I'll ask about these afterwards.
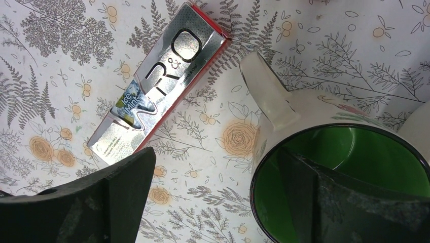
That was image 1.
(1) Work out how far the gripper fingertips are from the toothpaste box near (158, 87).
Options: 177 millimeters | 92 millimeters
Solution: 92 millimeters
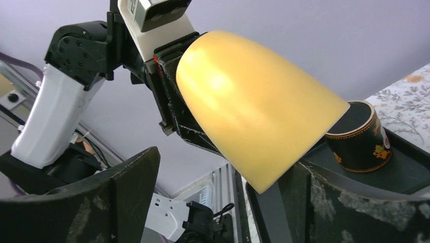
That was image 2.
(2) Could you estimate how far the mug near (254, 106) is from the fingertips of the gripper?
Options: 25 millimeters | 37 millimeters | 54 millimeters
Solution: 54 millimeters
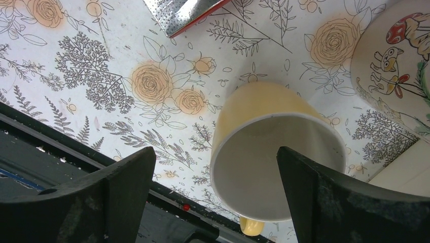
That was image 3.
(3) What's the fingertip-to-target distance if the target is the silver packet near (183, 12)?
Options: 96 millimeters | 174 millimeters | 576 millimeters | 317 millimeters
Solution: 96 millimeters
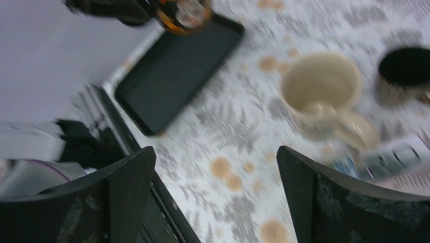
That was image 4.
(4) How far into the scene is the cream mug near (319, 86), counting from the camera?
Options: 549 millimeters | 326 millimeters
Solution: 326 millimeters
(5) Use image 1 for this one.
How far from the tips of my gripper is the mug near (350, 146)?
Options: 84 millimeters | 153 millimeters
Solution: 153 millimeters
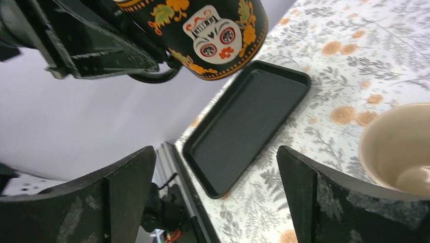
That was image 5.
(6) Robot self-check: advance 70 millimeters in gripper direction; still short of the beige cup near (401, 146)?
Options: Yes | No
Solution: No
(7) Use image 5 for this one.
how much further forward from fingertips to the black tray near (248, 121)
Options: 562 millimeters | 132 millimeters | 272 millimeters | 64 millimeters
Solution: 272 millimeters
